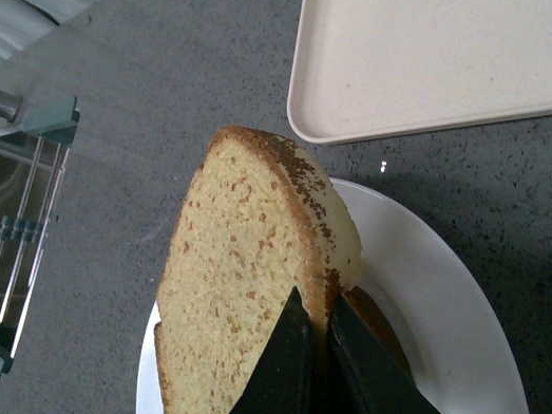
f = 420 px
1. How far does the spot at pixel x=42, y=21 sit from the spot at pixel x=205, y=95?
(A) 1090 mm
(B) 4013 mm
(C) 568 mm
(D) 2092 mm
C
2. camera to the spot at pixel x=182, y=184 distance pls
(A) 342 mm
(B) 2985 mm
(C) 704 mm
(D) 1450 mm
A
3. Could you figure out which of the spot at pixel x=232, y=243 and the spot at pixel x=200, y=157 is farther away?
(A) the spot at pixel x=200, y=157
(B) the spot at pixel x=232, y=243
A
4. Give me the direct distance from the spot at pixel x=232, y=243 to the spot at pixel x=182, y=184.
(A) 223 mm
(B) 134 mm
A
